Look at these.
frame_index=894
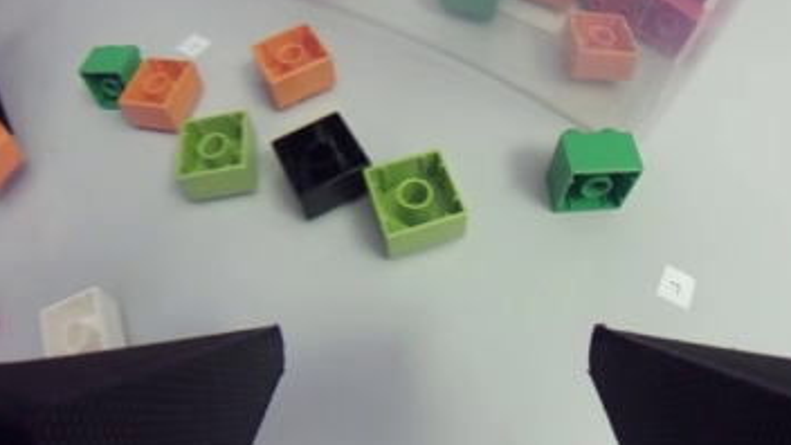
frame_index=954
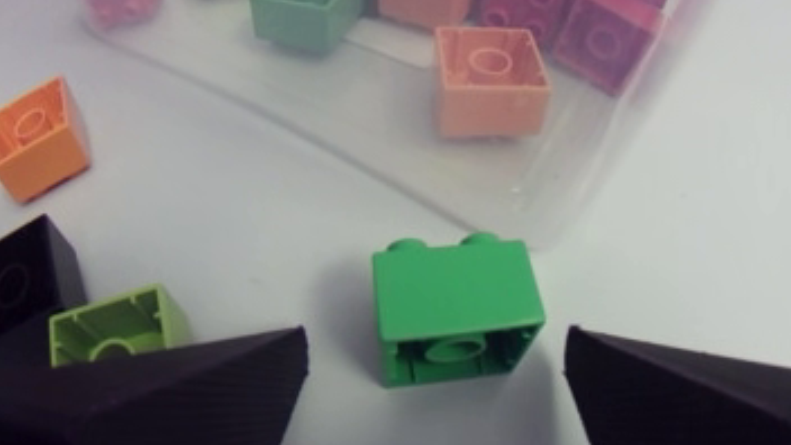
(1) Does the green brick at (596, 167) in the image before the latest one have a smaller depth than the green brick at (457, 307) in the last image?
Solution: no
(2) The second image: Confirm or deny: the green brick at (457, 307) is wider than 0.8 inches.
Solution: yes
